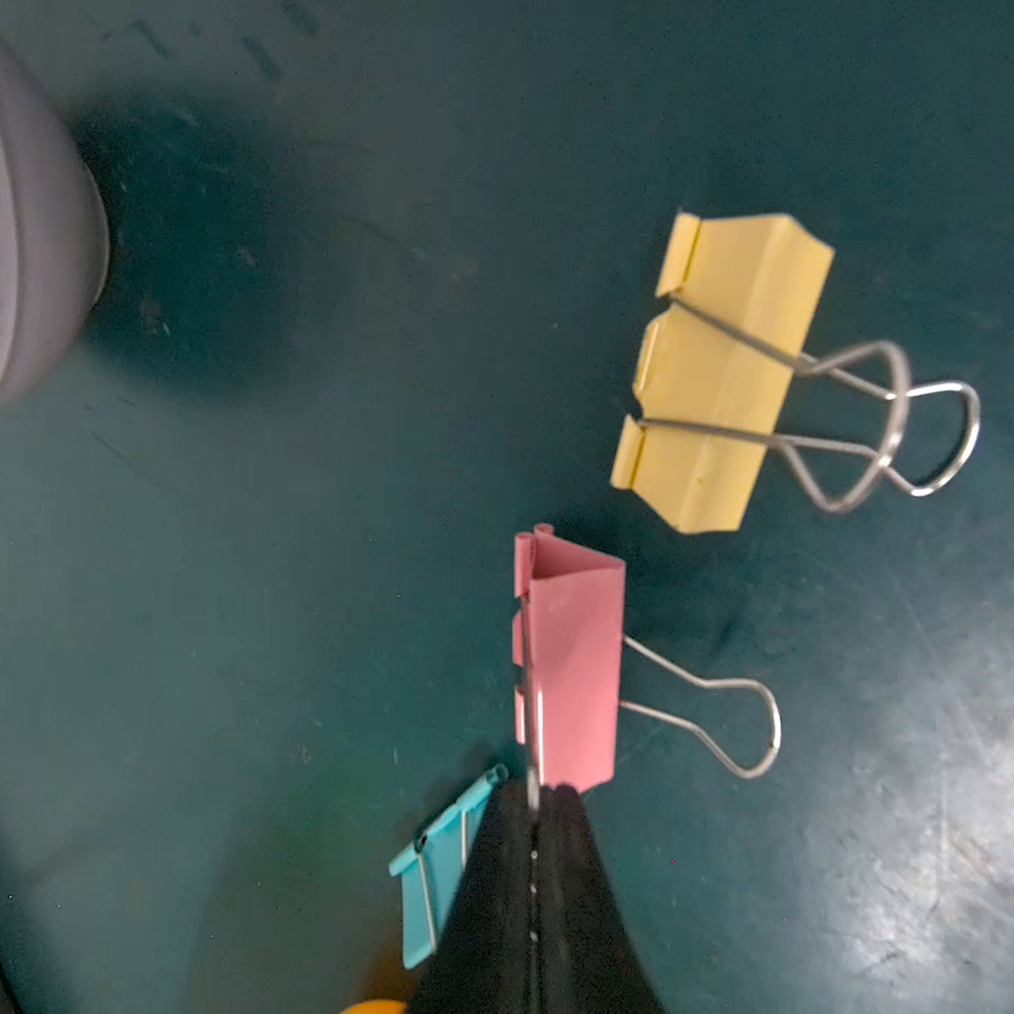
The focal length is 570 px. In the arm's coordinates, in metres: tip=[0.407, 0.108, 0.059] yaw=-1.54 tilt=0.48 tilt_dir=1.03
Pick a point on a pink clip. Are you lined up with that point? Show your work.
Pink clip: pixel (571, 666)
Going straight down, the gripper lands at: (579, 721)
Offset right in the image ≈ -0.002 m
Offset up in the image ≈ 0.011 m
Image right, in the arm's axes = (cos(yaw), sin(yaw)) = (cos(-1.54), sin(-1.54)) = (0.031, -1.000)
Image up, in the arm's axes = (-sin(yaw), cos(yaw)) = (1.000, 0.031)
Move = offset right · image right + offset up · image up = -0.002 · (0.031, -1.000) + 0.011 · (1.000, 0.031) = (0.011, 0.002) m
Goal = tip + move = (0.407, 0.108) + (0.011, 0.002) = (0.418, 0.110) m
Length of the move = √(0.011² + 0.002²) = 0.011 m
Lined up (within 0.02 m)? 0.011 < 0.02, so yes
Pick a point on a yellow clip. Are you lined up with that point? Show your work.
Yellow clip: pixel (721, 369)
Going straight down, the gripper lands at: (579, 721)
Offset right in the image ≈ 0.023 m
Offset up in the image ≈ 0.068 m
Image right, in the arm's axes = (cos(yaw), sin(yaw)) = (cos(-1.54), sin(-1.54)) = (0.031, -1.000)
Image up, in the arm's axes = (-sin(yaw), cos(yaw)) = (1.000, 0.031)
Move = offset right · image right + offset up · image up = 0.023 · (0.031, -1.000) + 0.068 · (1.000, 0.031) = (0.069, -0.021) m
Goal = tip + move = (0.407, 0.108) + (0.069, -0.021) = (0.476, 0.087) m
Length of the move = √(0.069² + (-0.021)²) = 0.072 m
Lined up (within 0.02 m)? 0.072 ≥ 0.02, so no
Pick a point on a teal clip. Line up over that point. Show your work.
Teal clip: pixel (439, 870)
Going straight down, the gripper lands at: (579, 721)
Offset right in the image ≈ -0.041 m
Offset up in the image ≈ -0.057 m
Image right, in the arm's axes = (cos(yaw), sin(yaw)) = (cos(-1.54), sin(-1.54)) = (0.031, -1.000)
Image up, in the arm's axes = (-sin(yaw), cos(yaw)) = (1.000, 0.031)
Move = offset right · image right + offset up · image up = -0.041 · (0.031, -1.000) + (-0.057) · (1.000, 0.031) = (-0.058, 0.039) m
Goal = tip + move = (0.407, 0.108) + (-0.058, 0.039) = (0.349, 0.147) m
Length of the move = √((-0.058)² + 0.039²) = 0.070 m
Lined up to begin with (within 0.02 m)? 0.070 ≥ 0.02, so no
